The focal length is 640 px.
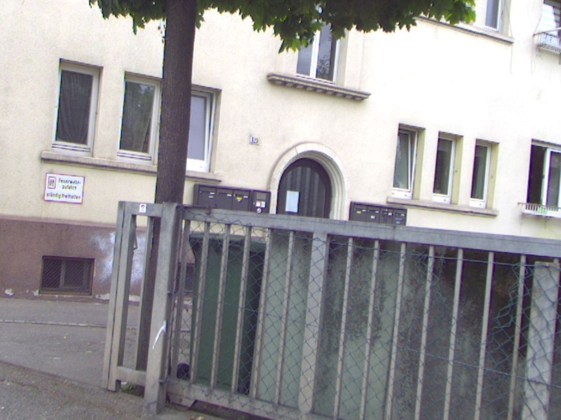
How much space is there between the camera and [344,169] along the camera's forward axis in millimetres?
9888

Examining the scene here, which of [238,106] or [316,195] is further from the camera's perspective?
[316,195]

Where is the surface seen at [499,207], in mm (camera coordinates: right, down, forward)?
(3836, -39, 11780)

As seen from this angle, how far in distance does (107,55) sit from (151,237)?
4.73 m

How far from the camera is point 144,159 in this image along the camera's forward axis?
847cm

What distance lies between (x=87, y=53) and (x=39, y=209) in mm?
1995

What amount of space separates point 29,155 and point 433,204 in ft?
21.4

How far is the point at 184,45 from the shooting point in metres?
4.08

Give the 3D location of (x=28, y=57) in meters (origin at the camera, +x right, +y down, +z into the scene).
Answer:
(-3.07, -1.79, 7.47)

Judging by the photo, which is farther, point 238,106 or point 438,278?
point 238,106

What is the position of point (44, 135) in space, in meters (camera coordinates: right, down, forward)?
(-2.93, -0.89, 7.61)

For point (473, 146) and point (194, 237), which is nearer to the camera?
point (194, 237)

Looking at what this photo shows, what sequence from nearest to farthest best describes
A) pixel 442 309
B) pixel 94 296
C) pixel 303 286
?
pixel 442 309 → pixel 303 286 → pixel 94 296

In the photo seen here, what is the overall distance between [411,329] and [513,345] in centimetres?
48

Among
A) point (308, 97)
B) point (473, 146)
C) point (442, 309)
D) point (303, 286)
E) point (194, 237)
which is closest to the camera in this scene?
point (442, 309)

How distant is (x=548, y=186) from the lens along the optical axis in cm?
1256

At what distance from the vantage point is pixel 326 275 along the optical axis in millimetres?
3489

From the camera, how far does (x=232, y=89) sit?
8.93m

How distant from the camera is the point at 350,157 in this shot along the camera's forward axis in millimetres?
10060

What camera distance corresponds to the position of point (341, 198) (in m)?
9.97

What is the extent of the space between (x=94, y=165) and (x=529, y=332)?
6024 mm

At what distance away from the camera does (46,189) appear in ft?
25.0

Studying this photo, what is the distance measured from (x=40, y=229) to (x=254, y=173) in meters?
3.12
